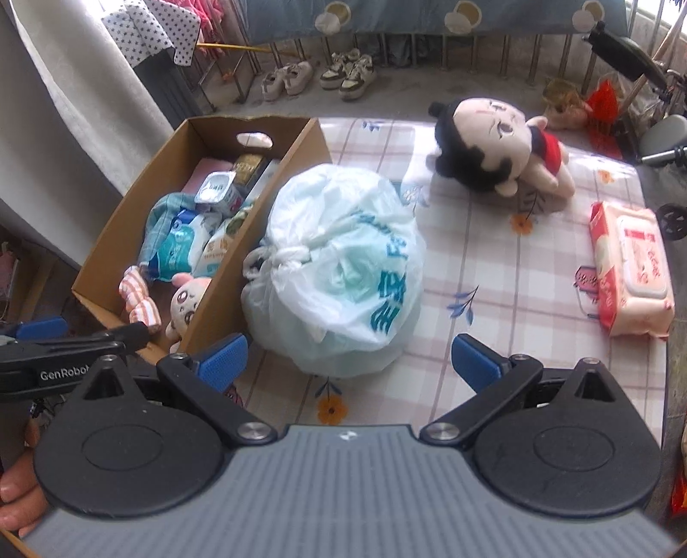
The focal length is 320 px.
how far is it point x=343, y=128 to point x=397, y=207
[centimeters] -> 29.1
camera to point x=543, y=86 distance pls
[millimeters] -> 1143
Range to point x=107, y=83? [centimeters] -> 56.8
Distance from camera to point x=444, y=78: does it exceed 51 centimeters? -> yes
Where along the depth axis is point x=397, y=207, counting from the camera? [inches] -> 12.9
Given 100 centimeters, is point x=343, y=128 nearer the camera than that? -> yes
